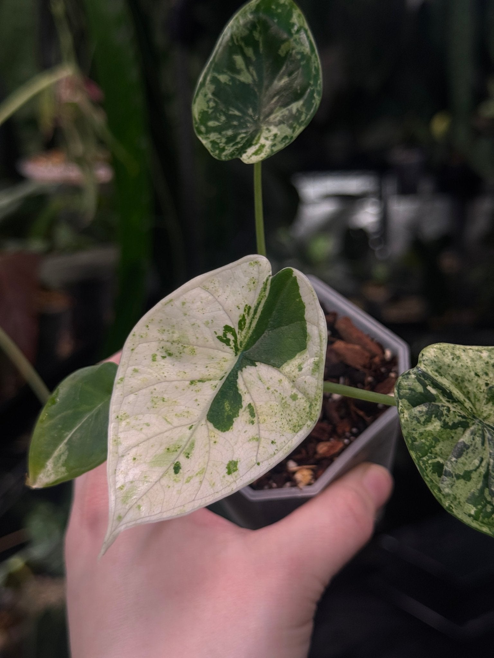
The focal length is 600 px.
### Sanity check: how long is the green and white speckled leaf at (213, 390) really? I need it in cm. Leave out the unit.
9.6

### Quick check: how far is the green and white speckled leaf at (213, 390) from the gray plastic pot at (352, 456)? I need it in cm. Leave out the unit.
8.0

